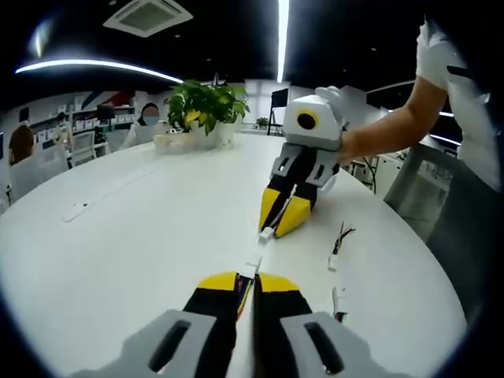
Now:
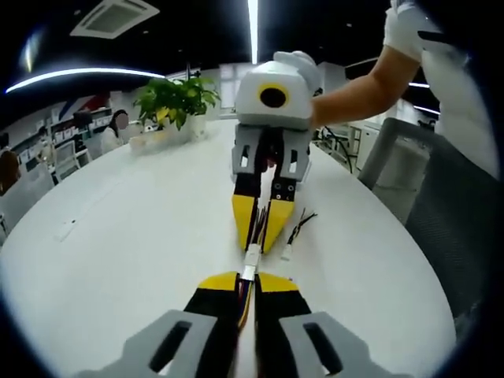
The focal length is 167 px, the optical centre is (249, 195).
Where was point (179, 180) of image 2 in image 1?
[208, 182]
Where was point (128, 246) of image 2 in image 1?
[149, 240]
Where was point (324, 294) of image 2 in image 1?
[367, 304]
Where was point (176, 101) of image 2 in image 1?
[207, 106]
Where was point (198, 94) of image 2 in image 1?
[229, 102]
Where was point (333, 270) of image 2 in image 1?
[373, 282]
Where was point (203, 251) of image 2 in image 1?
[242, 256]
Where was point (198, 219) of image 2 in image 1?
[233, 222]
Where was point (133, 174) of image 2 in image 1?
[156, 170]
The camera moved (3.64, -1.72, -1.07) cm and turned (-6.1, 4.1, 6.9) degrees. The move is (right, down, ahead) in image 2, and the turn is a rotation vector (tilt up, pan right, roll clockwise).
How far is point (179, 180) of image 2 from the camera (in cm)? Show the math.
Same point in image 1: (208, 182)
Lens distortion: too large to triangulate
Depth by eye ≈ 31.6 cm
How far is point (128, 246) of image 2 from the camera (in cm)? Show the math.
Same point in image 1: (149, 240)
Lens distortion: too large to triangulate
Depth by eye ≈ 15.9 cm
